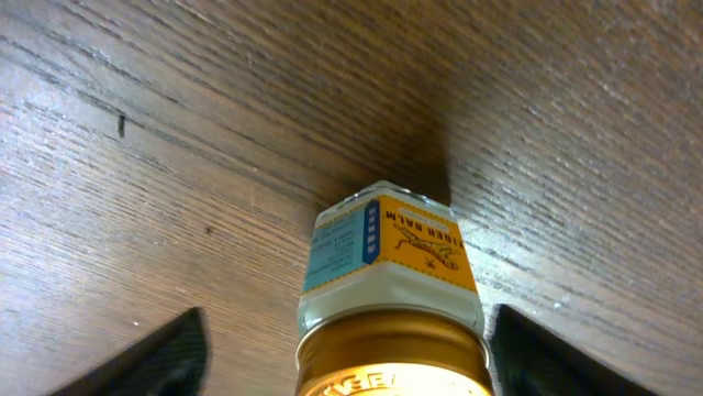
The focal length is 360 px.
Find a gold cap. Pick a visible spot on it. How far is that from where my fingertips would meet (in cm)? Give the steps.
Where the fingertips would meet: at (349, 325), depth: about 9.5 cm
Gold cap: at (393, 352), depth: about 6.0 cm
Ahead = object depth - fingertip depth = 6.0 - 9.5 = -3.5 cm
Right of the fingertips: about 0.8 cm
Down from the fingertips: about -0.8 cm
Total distance = sqrt(ahead^2 + right^2 + down^2) = sqrt((-3.5)^2 + 0.8^2 + (-0.8)^2) = 3.7 cm
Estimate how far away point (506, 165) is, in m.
0.093
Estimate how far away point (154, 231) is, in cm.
11.4
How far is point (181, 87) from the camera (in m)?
0.085
